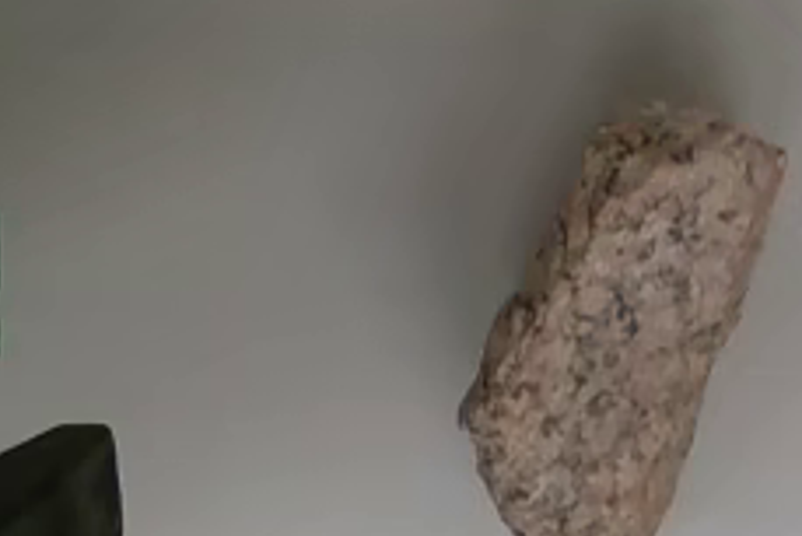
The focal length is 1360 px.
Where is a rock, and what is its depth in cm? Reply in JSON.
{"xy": [583, 408], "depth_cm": 16.8}
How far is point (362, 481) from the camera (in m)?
0.200
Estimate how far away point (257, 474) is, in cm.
20.1
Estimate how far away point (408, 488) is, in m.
0.200
